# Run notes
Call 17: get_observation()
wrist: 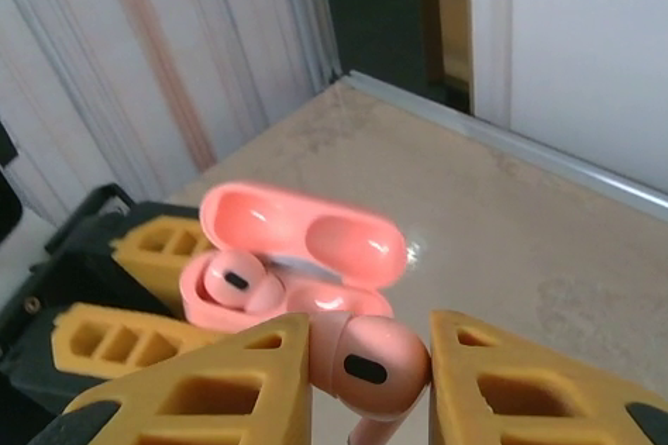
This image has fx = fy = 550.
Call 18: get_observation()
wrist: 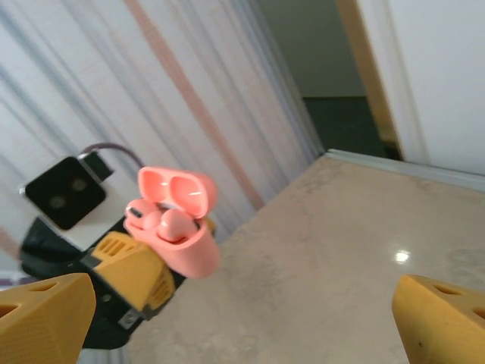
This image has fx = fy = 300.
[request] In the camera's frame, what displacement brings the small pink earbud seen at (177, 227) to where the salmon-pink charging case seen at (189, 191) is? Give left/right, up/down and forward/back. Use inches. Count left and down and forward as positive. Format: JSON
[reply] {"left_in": -0.2, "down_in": -0.6, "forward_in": 0.3}
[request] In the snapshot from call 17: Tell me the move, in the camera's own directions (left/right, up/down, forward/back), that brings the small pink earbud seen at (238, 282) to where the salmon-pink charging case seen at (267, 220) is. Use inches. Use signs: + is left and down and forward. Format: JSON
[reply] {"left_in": -0.2, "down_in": -0.6, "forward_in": 0.3}
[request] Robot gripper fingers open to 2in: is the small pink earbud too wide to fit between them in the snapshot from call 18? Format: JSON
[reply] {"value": false}
